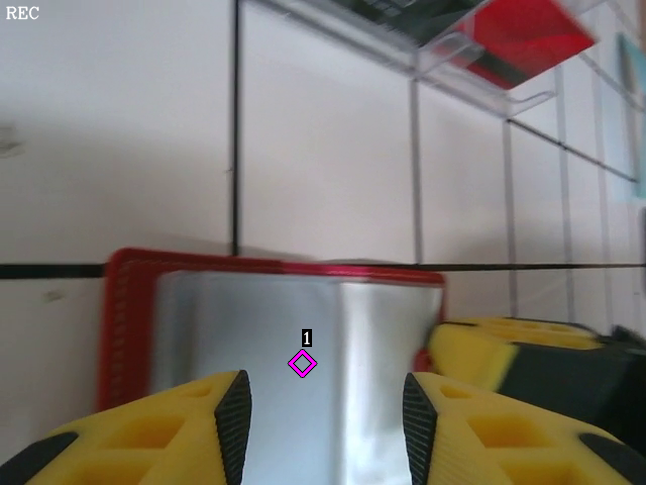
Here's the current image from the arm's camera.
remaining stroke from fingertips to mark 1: 3.6 centimetres
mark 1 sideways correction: left: 0.8 centimetres
